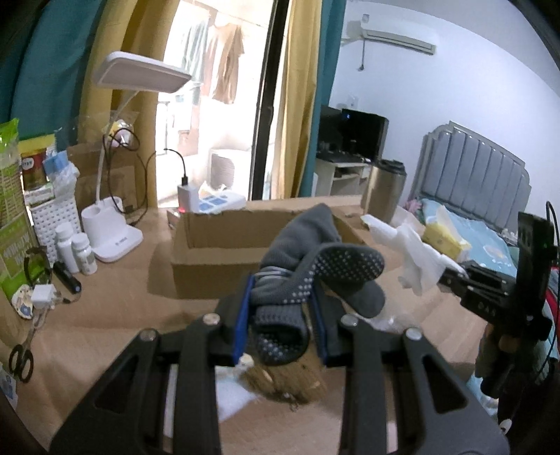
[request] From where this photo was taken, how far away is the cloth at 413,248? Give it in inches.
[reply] About 7.9 inches
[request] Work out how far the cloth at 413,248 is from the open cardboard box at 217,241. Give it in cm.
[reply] About 28.9 centimetres
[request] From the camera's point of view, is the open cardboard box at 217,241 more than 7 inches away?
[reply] Yes
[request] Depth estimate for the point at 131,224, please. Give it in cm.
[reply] About 36.8 centimetres
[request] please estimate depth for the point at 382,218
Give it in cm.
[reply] About 46.3 centimetres
